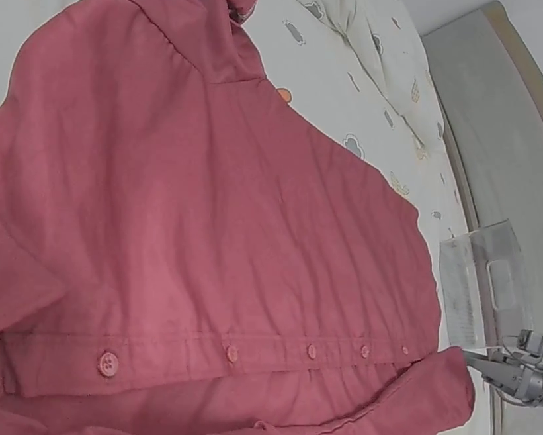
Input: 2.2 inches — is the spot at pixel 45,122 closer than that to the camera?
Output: no
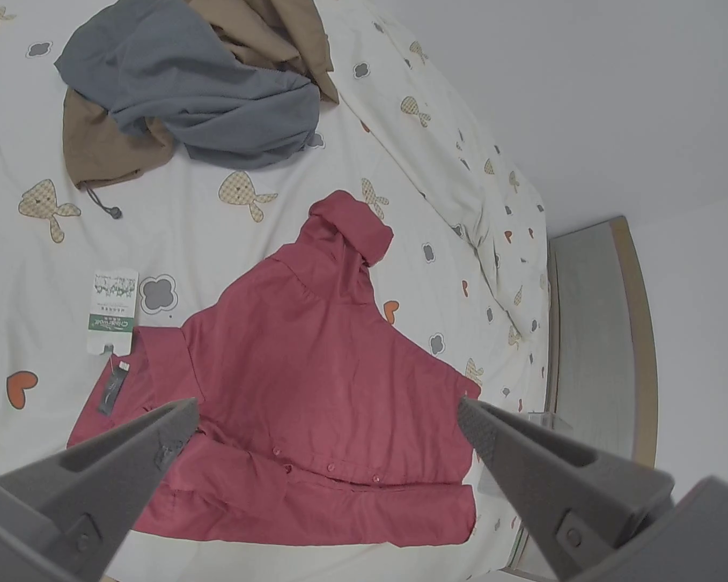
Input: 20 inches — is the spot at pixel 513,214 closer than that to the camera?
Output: no
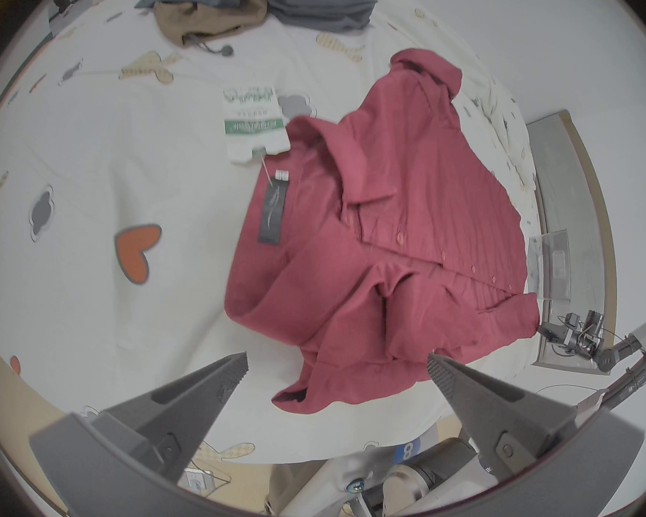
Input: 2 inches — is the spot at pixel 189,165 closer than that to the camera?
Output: no
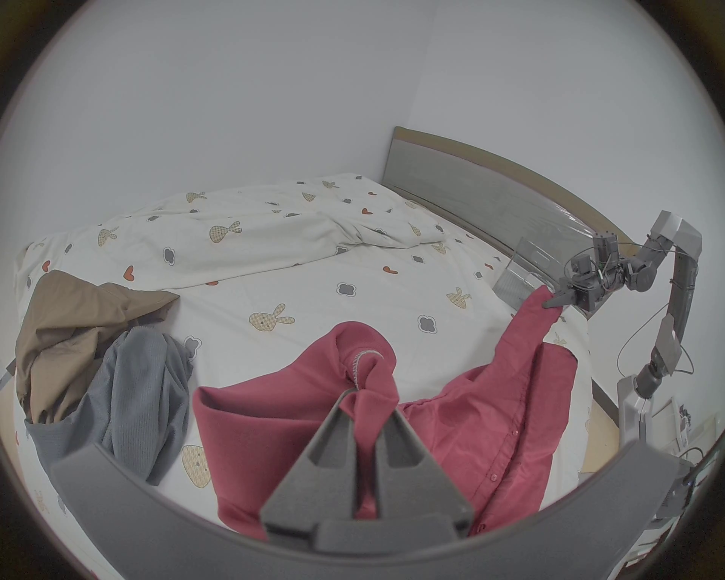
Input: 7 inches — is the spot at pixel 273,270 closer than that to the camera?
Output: no
